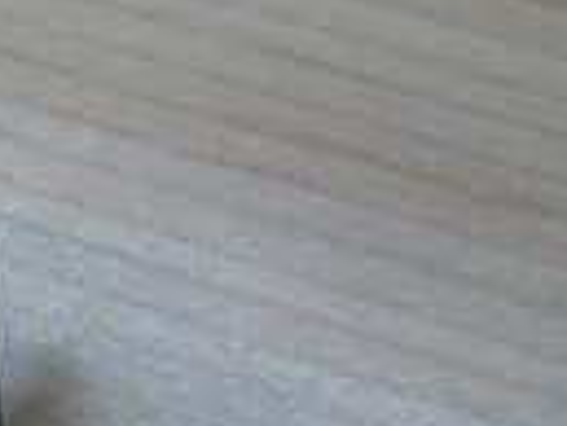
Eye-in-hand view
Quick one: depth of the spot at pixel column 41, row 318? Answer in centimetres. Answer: around 10.6 cm
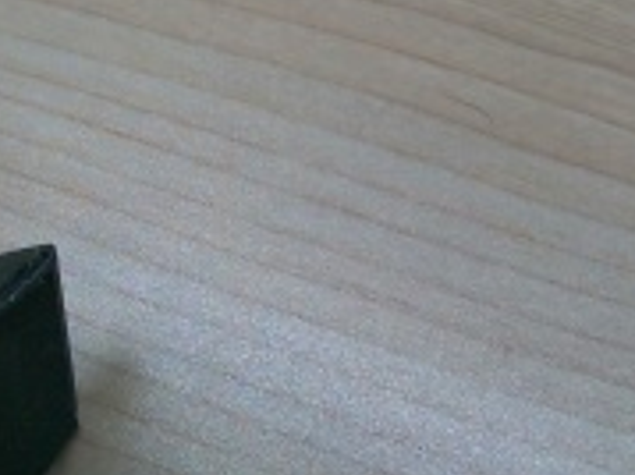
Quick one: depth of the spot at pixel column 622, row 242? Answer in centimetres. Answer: around 10.4 cm
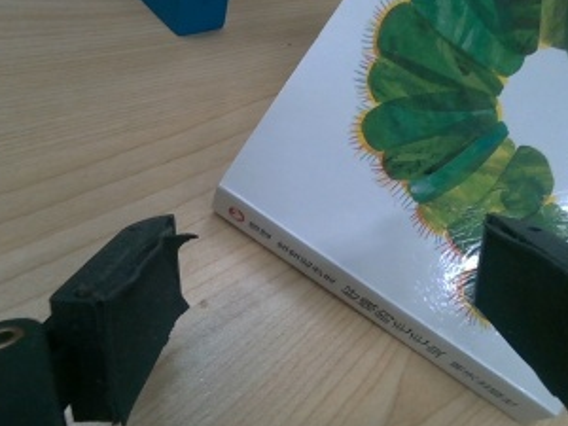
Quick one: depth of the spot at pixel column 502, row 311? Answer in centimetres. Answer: around 8.4 cm
